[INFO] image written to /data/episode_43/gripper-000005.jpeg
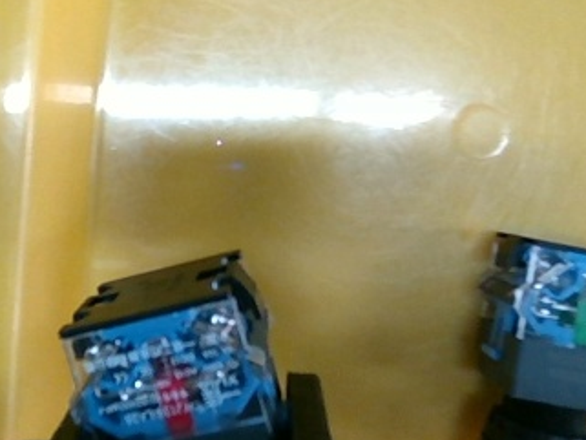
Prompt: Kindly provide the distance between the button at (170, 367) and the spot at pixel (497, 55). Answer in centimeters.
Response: The vector from the button at (170, 367) to the spot at pixel (497, 55) has a length of 13.1 cm.

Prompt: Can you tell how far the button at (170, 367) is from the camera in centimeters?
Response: Seen from the camera, the button at (170, 367) lies at a depth of 12.9 cm.

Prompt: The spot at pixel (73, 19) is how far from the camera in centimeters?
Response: From the lens, the spot at pixel (73, 19) is about 17.9 cm away.

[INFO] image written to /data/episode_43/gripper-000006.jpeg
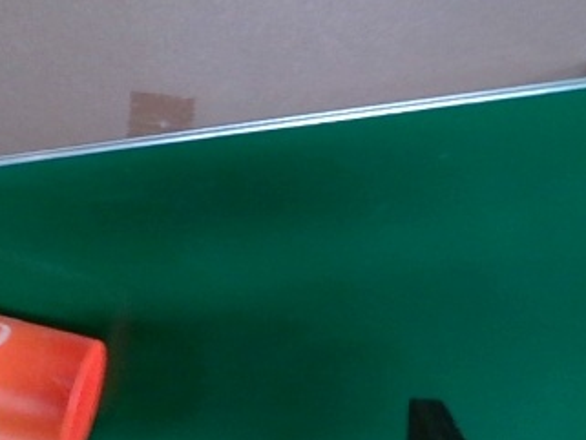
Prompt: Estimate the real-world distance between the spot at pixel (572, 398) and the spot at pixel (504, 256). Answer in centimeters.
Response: From the spot at pixel (572, 398) to the spot at pixel (504, 256) it is 6.0 cm.

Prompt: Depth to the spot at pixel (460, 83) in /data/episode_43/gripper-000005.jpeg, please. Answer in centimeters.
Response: Looking through the camera, the spot at pixel (460, 83) in /data/episode_43/gripper-000005.jpeg is about 20.1 cm away.

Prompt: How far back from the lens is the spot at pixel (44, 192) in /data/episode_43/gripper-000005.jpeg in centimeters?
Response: The depth of the spot at pixel (44, 192) in /data/episode_43/gripper-000005.jpeg is 18.1 cm.

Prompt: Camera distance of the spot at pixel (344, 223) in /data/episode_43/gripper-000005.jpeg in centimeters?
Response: In camera coordinates, the spot at pixel (344, 223) in /data/episode_43/gripper-000005.jpeg has a depth of 20.4 cm.

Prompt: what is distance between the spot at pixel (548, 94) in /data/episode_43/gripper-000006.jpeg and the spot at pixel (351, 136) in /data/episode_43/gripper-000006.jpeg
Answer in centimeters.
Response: As the crow flies, the spot at pixel (548, 94) in /data/episode_43/gripper-000006.jpeg to the spot at pixel (351, 136) in /data/episode_43/gripper-000006.jpeg is 6.7 cm.

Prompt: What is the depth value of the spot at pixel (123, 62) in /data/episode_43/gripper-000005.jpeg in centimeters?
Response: The spot at pixel (123, 62) in /data/episode_43/gripper-000005.jpeg is at a depth of 19.4 cm.

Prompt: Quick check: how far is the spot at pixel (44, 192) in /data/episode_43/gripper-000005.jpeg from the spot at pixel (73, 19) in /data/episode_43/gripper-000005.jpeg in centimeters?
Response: The real-world distance between the spot at pixel (44, 192) in /data/episode_43/gripper-000005.jpeg and the spot at pixel (73, 19) in /data/episode_43/gripper-000005.jpeg is approximately 4.6 cm.

